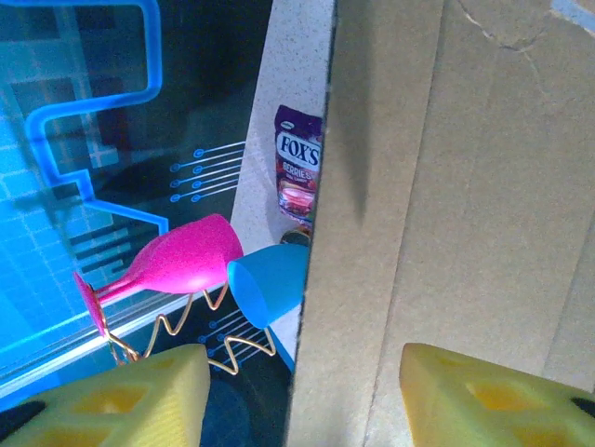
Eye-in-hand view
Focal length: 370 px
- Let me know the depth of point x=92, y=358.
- Point x=92, y=358 lies at roughly 30 inches from the camera.
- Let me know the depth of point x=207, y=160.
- Point x=207, y=160 lies at roughly 24 inches from the camera.
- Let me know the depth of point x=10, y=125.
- Point x=10, y=125 lies at roughly 15 inches from the camera.
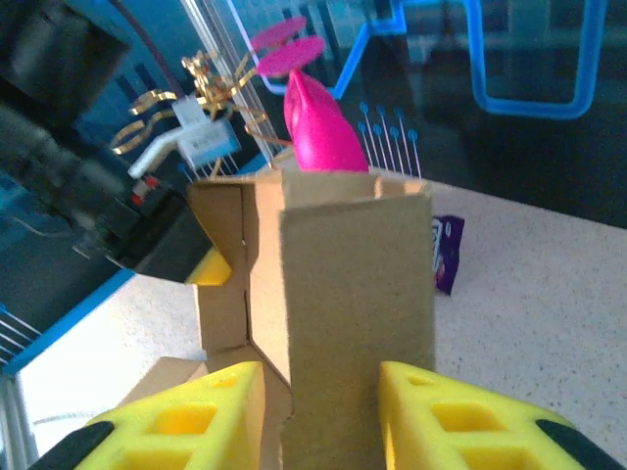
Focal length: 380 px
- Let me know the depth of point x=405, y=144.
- Point x=405, y=144 lies at roughly 25 inches from the camera.
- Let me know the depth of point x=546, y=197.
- Point x=546, y=197 lies at roughly 20 inches from the camera.
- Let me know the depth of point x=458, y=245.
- Point x=458, y=245 lies at roughly 21 inches from the camera.
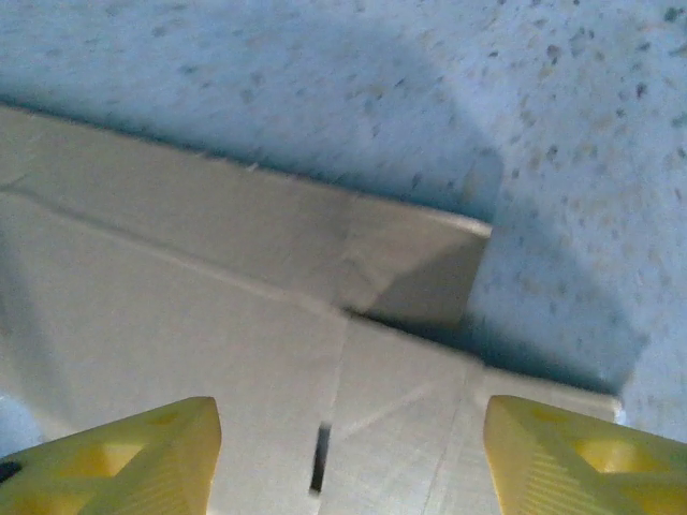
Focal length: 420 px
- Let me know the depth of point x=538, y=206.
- Point x=538, y=206 lies at roughly 4 inches from the camera.
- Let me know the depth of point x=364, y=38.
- Point x=364, y=38 lies at roughly 4 inches from the camera.
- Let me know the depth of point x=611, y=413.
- Point x=611, y=413 lies at roughly 5 inches from the camera.
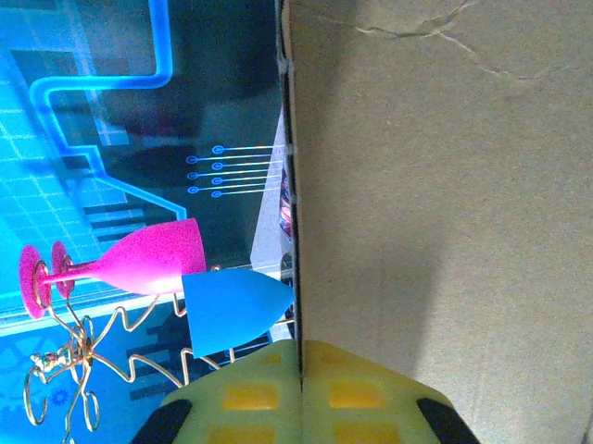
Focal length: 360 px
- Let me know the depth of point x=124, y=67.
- Point x=124, y=67 lies at roughly 16 inches from the camera.
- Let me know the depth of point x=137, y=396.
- Point x=137, y=396 lies at roughly 29 inches from the camera.
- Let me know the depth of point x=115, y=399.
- Point x=115, y=399 lies at roughly 28 inches from the camera.
